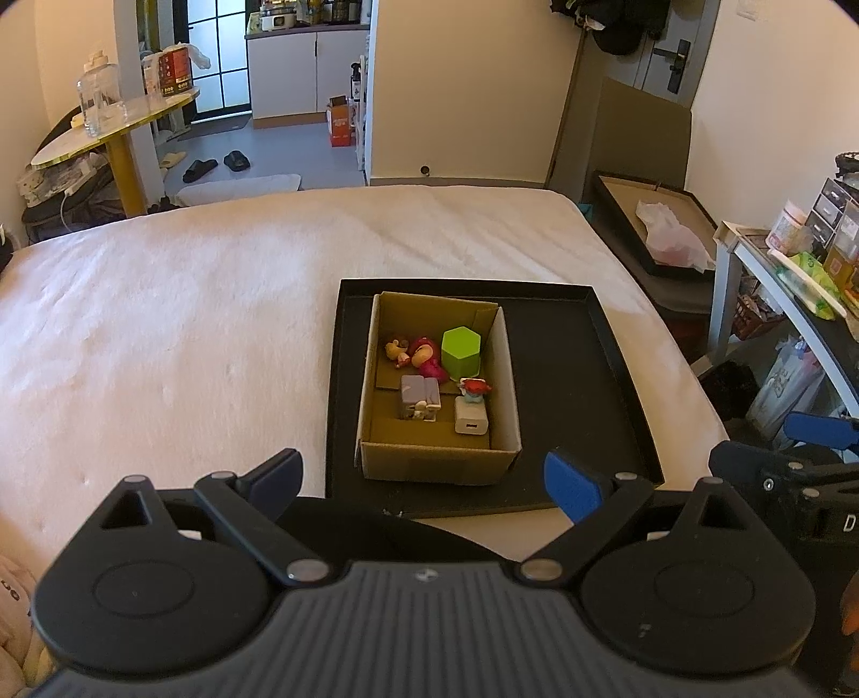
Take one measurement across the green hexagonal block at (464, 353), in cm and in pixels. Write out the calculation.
Actual span: about 4.6 cm
Opposite edges: (441, 353), (479, 353)
Apparent span = 479 - 441 = 38 px
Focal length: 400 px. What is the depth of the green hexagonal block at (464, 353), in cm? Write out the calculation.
Depth = focal length * actual span / apparent span = 400 * 4.6 / 38 = 48.4 cm
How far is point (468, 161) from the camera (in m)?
1.759
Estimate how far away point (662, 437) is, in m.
0.481
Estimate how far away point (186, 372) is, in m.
0.489
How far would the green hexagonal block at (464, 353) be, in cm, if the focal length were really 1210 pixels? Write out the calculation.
Depth = focal length * actual span / apparent span = 1210 * 4.6 / 38 = 146.5 cm
